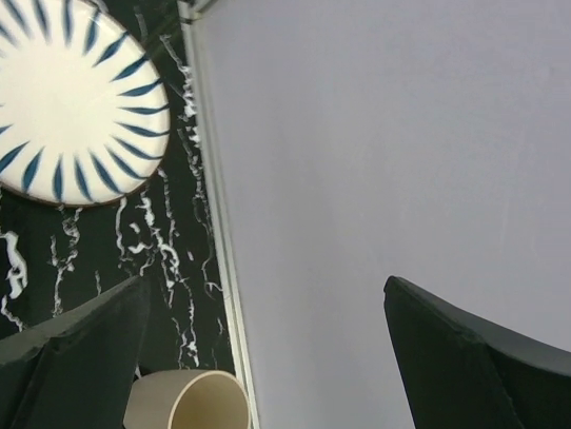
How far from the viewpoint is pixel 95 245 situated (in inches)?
14.69

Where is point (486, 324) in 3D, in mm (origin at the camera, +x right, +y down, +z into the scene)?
(48, 26, 99)

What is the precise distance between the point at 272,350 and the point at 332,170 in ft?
0.739

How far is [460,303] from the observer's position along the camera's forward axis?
13.87 inches

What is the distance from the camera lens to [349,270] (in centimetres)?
42.3

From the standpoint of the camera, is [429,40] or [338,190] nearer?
[429,40]

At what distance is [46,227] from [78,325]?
0.294 metres

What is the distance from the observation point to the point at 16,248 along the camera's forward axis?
32.5 centimetres

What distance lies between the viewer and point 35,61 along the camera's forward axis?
0.358 metres

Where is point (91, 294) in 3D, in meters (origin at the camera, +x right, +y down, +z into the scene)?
(-0.175, 0.072, 0.361)

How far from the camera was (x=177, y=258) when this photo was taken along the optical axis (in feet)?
1.424

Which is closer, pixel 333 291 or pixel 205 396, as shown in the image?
pixel 205 396

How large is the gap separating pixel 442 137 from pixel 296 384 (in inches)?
12.17

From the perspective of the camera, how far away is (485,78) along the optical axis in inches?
13.26

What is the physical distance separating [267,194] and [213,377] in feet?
0.759

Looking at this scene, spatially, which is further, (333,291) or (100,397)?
(333,291)

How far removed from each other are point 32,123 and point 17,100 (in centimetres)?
2.1

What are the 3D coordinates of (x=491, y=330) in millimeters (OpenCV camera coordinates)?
(47, 27, 95)

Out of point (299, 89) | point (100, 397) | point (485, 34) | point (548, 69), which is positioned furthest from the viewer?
point (299, 89)

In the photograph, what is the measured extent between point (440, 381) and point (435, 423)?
0.013m

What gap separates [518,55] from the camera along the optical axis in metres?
0.321

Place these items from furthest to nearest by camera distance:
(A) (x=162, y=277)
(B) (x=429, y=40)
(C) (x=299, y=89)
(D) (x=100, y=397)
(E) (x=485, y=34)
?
(C) (x=299, y=89), (A) (x=162, y=277), (B) (x=429, y=40), (E) (x=485, y=34), (D) (x=100, y=397)

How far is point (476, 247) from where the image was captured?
13.54 inches
